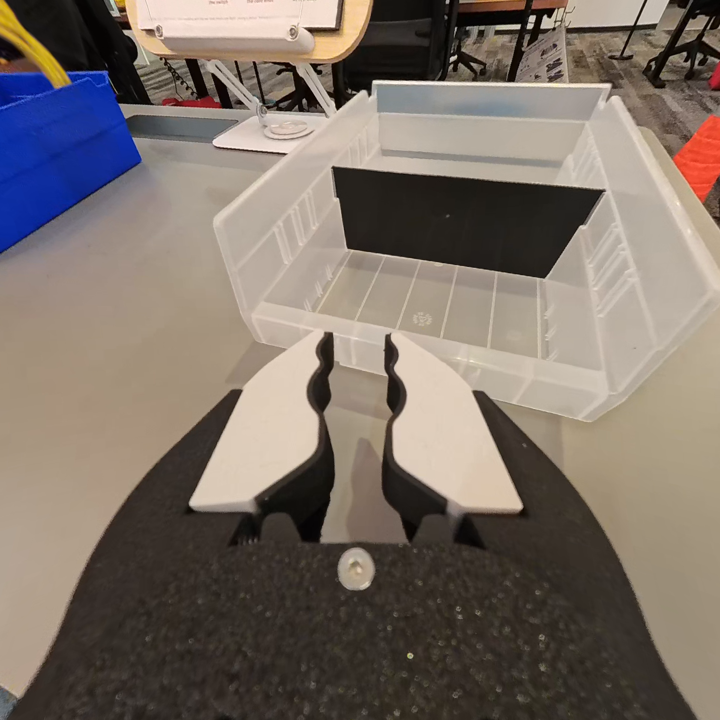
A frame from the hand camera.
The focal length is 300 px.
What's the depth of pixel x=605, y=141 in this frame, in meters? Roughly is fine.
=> about 0.23 meters
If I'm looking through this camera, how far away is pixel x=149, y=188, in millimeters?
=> about 419 millimeters
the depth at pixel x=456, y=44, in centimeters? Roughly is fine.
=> about 326 centimeters
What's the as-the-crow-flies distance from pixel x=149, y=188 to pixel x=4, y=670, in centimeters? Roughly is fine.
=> about 49 centimeters
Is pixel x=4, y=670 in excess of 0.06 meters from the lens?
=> yes
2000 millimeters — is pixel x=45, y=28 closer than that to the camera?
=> yes
